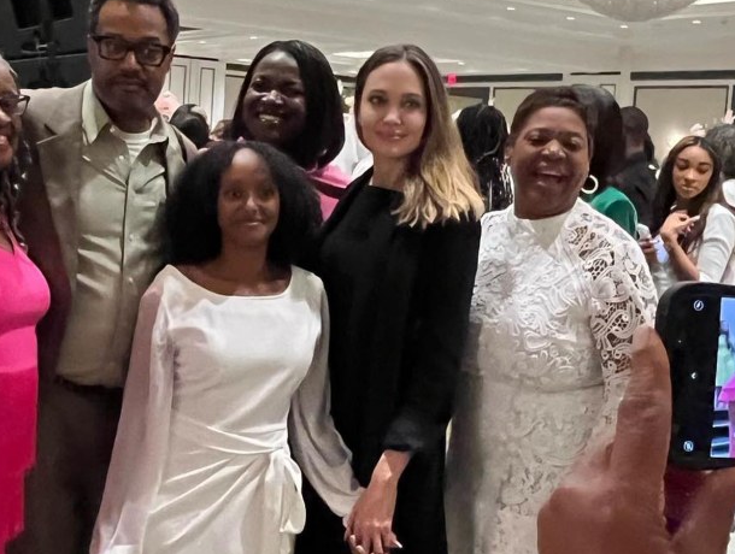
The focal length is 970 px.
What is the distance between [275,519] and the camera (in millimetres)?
1828

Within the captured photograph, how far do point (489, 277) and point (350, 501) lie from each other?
0.52 meters

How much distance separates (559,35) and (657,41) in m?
1.52

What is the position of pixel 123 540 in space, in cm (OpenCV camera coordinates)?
(-44, 47, 174)

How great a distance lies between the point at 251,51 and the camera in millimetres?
18961

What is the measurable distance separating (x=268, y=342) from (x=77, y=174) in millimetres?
473

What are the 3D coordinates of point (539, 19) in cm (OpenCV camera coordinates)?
(252, -379, 1438)

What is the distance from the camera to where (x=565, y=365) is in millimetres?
1842

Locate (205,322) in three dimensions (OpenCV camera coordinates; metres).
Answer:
(-0.29, 0.08, 1.74)

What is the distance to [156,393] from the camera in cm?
172

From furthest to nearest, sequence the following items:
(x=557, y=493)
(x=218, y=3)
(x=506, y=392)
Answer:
(x=218, y=3) → (x=506, y=392) → (x=557, y=493)

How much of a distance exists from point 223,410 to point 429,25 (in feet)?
45.7

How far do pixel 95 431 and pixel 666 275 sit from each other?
2152 mm

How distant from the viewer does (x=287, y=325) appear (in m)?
1.80

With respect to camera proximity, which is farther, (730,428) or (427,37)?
(427,37)

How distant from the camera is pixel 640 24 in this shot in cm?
1441

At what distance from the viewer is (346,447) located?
1942 mm

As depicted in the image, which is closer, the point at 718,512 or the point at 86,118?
the point at 718,512

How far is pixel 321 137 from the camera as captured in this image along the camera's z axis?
2461 millimetres

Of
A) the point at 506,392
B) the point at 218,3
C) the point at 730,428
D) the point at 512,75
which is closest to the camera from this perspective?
the point at 730,428

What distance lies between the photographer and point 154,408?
1721mm

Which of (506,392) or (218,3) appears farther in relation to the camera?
(218,3)

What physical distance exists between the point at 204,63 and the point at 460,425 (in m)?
19.1
